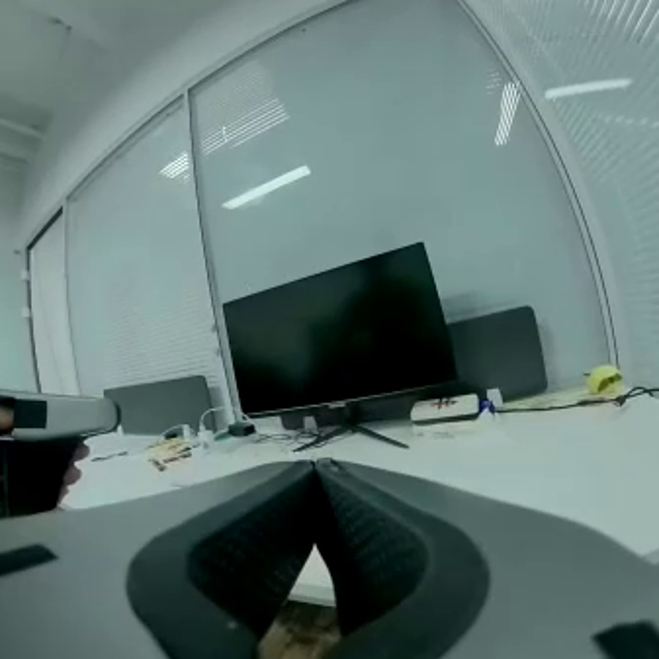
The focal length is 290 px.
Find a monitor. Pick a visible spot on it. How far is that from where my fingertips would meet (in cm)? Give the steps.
Where the fingertips would meet: pixel (294, 457), depth: about 10.7 cm
Monitor: pixel (360, 329), depth: about 75.0 cm
Ahead = object depth - fingertip depth = 75.0 - 10.7 = 64.3 cm
Right of the fingertips: about 13.0 cm
Down from the fingertips: about -2.4 cm
Distance = sqrt(ahead^2 + right^2 + down^2) = sqrt(64.3^2 + 13.0^2 + (-2.4)^2) = 65.6 cm
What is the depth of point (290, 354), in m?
0.82
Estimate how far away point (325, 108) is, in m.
0.95
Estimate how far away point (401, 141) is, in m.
0.85
